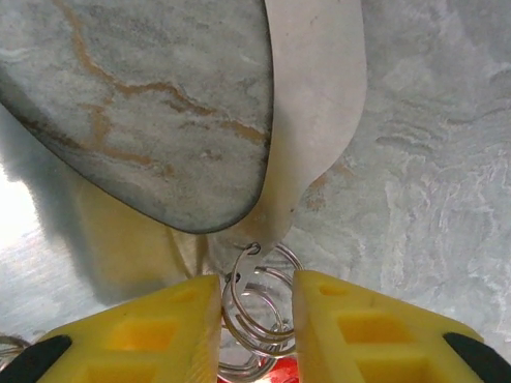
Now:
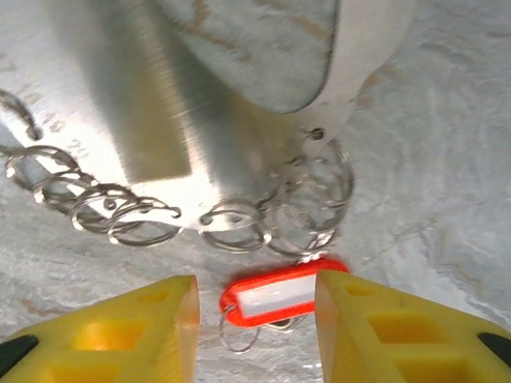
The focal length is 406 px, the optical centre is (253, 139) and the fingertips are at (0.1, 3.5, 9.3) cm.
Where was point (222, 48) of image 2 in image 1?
[134, 164]
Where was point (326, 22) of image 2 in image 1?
[264, 124]
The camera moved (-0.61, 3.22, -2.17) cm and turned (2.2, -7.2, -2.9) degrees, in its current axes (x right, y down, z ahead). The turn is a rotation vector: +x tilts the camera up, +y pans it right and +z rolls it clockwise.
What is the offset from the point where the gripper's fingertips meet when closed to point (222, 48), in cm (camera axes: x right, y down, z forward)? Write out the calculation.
Match in image 1: (134, 164)
Lens distortion: small
Without the rotation = (134, 164) rotated by (-2.2, 7.2, 2.9) degrees = (186, 174)
Shift in y = 174 - 48 = 126 px
Pixels from centre = 174 - 139 = 35 px
Depth = (focal length · move down - pixels from centre · move ahead) / shift = (406 · 3.22 - 35 · (-2.17)) / 126 = (1307.32 - (-75.95)) / 126 = 1383.27 / 126 = 11.0 cm
Right of the camera = (x - centre x) · depth / focal length = (222 - 253) · 11.0 / 406 = -0.8 cm
Down from the camera = (y - centre y) · depth / focal length = (48 - 139) · 11.0 / 406 = -2.5 cm
Offset = (right, down, depth) - fingertips = (-0.8, -2.5, 11.0) - (0.1, 3.5, 9.3) = (-0.9, -6.0, 1.7) cm
Between the fingers? no
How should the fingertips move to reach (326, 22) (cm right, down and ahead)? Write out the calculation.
Match in image 1: (264, 124)
Lens distortion: small
Without the rotation = (264, 124) rotated by (-2.2, 7.2, 2.9) degrees = (316, 141)
Shift in y = 141 - 22 = 119 px
Pixels from centre = 141 - 139 = 2 px
Depth = (focal length · move down - pixels from centre · move ahead) / shift = (406 · 3.22 - 2 · (-2.17)) / 119 = (1307.32 - (-4.34)) / 119 = 1311.66 / 119 = 11.0 cm
Right of the camera = (x - centre x) · depth / focal length = (326 - 253) · 11.0 / 406 = 2.0 cm
Down from the camera = (y - centre y) · depth / focal length = (22 - 139) · 11.0 / 406 = -3.2 cm
Offset = (right, down, depth) - fingertips = (2.0, -3.2, 11.0) - (0.1, 3.5, 9.3) = (1.9, -6.7, 1.7) cm
Between the fingers? no
